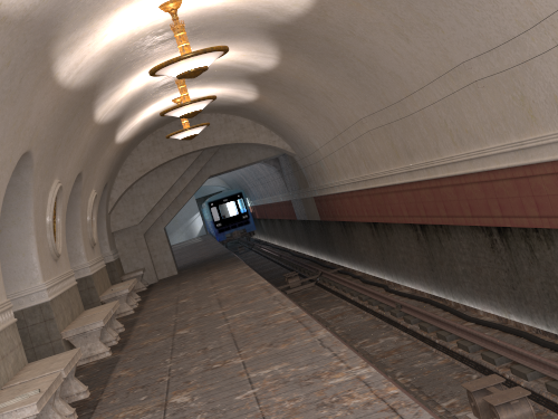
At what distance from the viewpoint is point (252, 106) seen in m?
23.3

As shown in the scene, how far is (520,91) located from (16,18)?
478cm

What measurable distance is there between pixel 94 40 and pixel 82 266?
28.4 feet

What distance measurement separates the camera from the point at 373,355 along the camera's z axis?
14.2m

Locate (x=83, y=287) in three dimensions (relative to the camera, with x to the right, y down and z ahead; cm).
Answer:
(-385, 154, 1931)

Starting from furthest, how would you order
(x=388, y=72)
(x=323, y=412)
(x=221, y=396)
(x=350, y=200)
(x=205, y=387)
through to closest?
(x=350, y=200) > (x=388, y=72) > (x=205, y=387) > (x=221, y=396) > (x=323, y=412)

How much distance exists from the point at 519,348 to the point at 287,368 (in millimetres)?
2996

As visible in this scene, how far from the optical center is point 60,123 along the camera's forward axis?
13346 mm

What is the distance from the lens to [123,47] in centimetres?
1293

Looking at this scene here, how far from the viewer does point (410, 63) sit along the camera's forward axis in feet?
39.9

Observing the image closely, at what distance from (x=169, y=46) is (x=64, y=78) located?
322 centimetres

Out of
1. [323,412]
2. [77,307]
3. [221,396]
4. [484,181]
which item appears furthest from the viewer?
[77,307]

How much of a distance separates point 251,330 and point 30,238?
3545 millimetres

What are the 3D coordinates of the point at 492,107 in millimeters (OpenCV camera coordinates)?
(2230, -1072, 10598)

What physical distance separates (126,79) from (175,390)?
24.4 ft

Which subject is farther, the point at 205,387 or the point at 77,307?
the point at 77,307

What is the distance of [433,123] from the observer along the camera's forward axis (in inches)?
510

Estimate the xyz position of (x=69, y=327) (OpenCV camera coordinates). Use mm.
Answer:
(-2944, 1668, 13834)

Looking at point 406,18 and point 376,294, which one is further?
point 376,294

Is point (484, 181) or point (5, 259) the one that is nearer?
point (484, 181)

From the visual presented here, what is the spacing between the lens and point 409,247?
58.1 ft

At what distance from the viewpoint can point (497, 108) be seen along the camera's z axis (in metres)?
10.5

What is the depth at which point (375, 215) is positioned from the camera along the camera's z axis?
1922 cm
